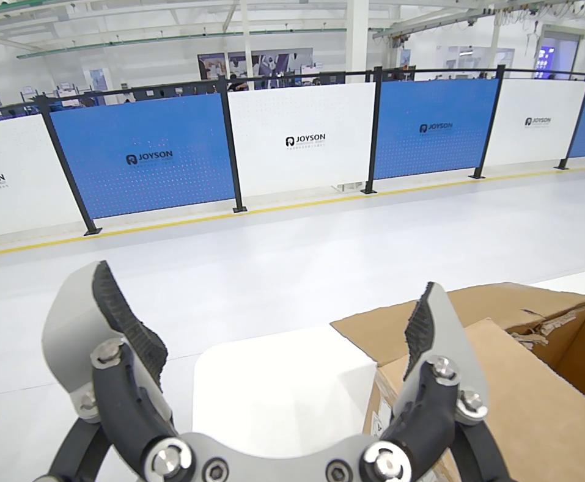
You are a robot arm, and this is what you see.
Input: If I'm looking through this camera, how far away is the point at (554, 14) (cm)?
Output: 797.7
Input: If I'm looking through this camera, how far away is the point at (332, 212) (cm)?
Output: 281.3
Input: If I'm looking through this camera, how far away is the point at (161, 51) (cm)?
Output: 768.9
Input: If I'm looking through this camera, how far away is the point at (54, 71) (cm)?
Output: 718.2
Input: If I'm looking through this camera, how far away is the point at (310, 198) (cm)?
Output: 315.3
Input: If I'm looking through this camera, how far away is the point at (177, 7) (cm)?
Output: 736.8
